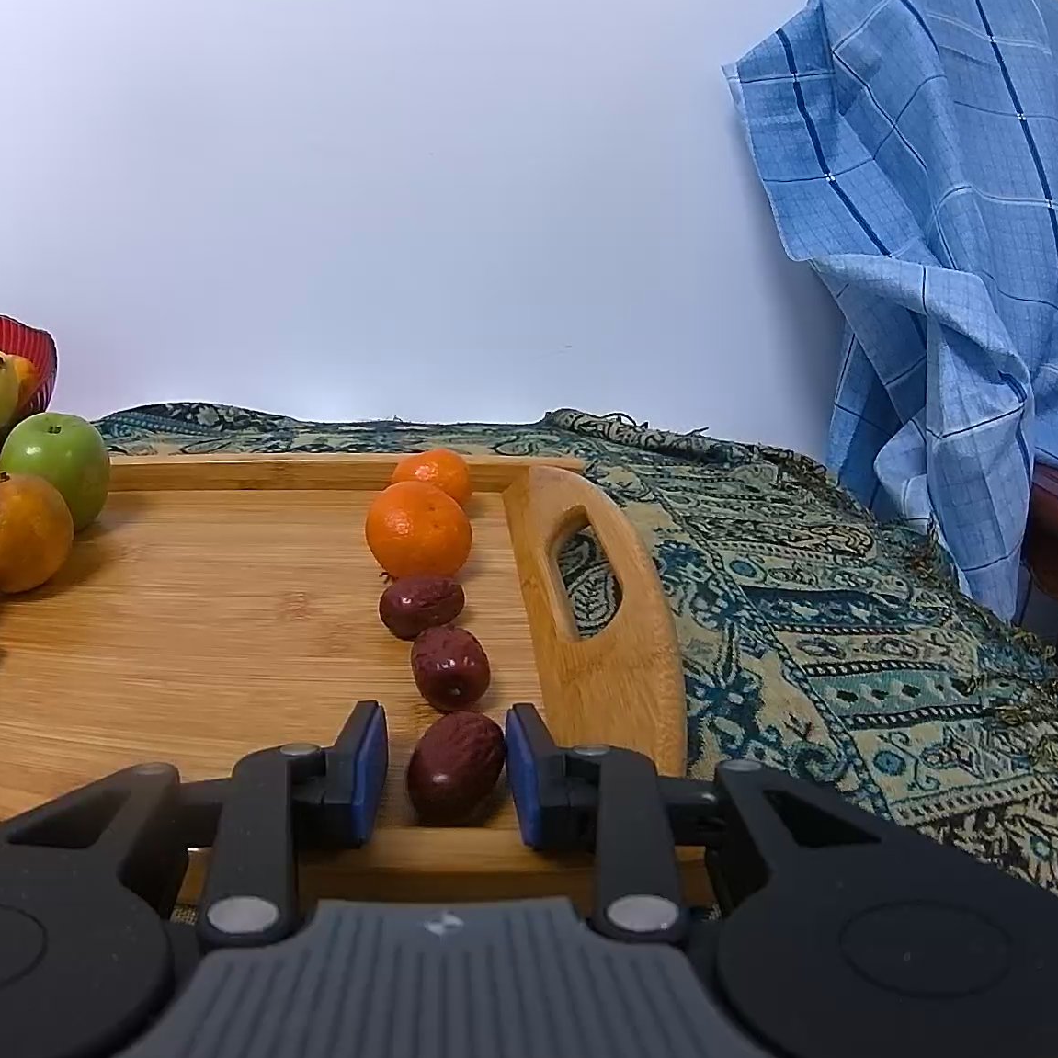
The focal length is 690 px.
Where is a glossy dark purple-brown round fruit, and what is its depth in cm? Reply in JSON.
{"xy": [456, 761], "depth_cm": 13.9}
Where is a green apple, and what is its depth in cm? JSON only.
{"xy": [63, 449], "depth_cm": 27.8}
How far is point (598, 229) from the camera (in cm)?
60.3
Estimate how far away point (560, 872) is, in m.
0.119
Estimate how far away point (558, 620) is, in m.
0.227
